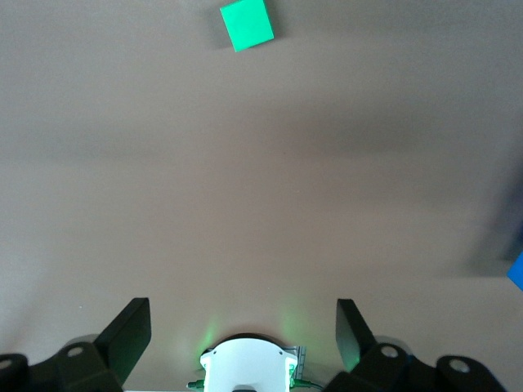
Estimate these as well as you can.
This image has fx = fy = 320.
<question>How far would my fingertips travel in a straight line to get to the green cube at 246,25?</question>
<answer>0.223 metres</answer>
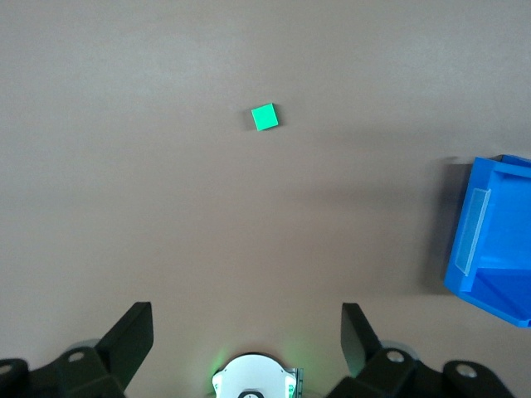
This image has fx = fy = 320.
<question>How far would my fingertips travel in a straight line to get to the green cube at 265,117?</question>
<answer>0.400 metres</answer>
